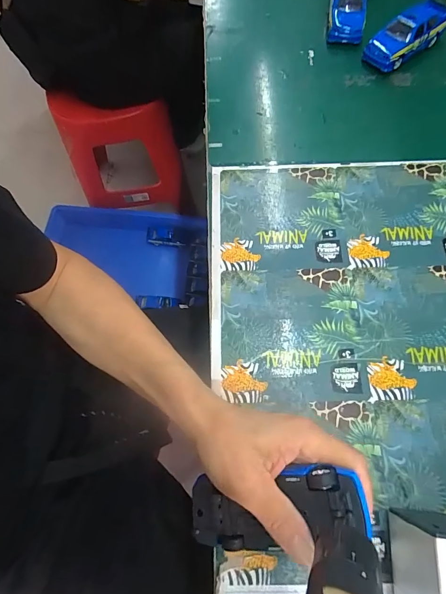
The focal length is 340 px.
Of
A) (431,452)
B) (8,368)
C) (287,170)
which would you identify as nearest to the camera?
(431,452)

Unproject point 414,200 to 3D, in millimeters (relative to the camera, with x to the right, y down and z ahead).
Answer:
(232, -117, 403)

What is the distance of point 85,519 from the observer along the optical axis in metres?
0.42

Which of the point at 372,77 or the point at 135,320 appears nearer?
the point at 135,320

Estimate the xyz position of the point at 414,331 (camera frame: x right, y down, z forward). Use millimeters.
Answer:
(198, 35, 349)

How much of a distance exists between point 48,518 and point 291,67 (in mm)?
686

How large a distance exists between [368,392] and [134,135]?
0.87m

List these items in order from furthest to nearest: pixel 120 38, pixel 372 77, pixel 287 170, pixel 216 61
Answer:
pixel 120 38 → pixel 216 61 → pixel 372 77 → pixel 287 170

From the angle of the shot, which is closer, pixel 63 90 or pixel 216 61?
pixel 216 61

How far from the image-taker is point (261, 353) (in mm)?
350

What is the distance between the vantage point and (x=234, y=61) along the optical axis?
0.59m

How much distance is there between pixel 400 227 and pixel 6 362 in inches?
17.87

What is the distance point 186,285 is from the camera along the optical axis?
104.9 centimetres

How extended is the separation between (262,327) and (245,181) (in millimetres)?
191

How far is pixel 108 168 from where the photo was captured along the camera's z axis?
136.7cm

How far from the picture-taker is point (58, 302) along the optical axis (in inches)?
13.94

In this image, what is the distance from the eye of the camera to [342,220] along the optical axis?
39.9 centimetres

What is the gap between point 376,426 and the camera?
0.32 metres

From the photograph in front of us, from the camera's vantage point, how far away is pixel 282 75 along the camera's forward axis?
49.7cm

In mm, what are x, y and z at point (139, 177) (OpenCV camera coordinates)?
(-331, -474, 1341)

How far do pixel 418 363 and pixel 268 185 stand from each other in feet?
0.86

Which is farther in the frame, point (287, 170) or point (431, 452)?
point (287, 170)

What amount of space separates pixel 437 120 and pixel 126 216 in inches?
34.20
